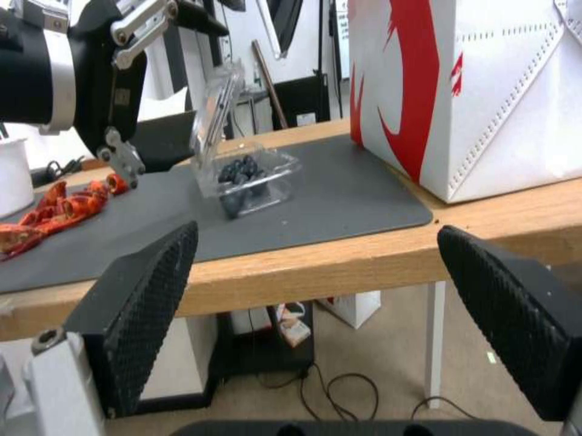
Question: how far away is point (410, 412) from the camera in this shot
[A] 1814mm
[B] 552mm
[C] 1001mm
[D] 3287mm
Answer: C

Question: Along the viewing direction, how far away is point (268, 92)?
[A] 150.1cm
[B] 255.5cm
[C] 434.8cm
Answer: B

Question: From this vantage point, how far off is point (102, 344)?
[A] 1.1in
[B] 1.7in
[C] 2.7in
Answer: C

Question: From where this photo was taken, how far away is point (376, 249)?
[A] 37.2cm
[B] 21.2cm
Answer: B

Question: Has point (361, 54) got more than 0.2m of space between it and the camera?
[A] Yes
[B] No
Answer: A

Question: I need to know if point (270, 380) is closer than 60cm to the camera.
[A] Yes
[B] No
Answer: B

